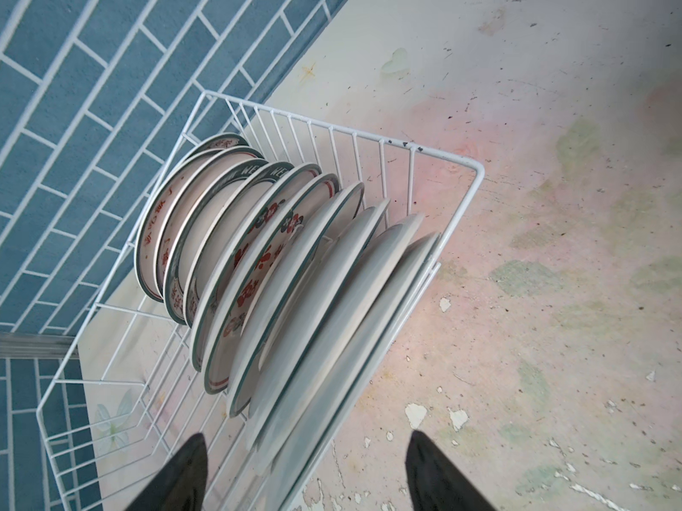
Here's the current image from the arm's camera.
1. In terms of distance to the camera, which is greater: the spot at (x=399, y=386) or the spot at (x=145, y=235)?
the spot at (x=399, y=386)
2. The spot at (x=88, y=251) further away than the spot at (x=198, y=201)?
yes
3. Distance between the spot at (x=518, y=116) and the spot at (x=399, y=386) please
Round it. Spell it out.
twenty-seven centimetres
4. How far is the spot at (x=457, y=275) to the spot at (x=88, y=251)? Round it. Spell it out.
fifty-eight centimetres
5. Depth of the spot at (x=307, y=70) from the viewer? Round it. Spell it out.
forty-five centimetres
